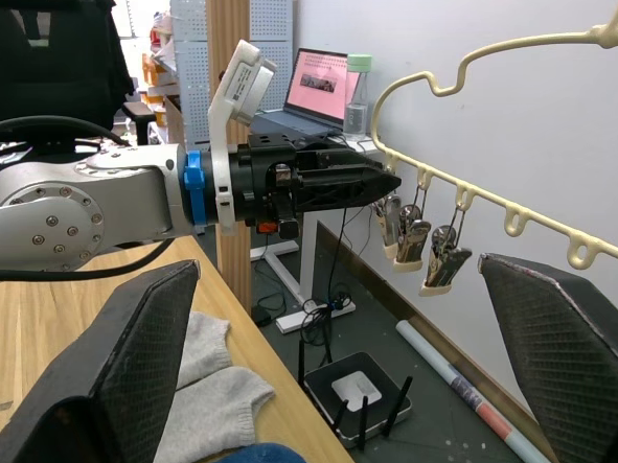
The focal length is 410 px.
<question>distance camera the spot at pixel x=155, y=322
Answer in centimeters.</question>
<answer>7.7 cm</answer>
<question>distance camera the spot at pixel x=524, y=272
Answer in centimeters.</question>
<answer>8.7 cm</answer>
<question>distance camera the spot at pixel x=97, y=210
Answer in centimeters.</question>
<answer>23.7 cm</answer>
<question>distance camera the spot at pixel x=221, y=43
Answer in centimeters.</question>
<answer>47.2 cm</answer>
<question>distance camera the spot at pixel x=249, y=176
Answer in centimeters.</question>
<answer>26.4 cm</answer>
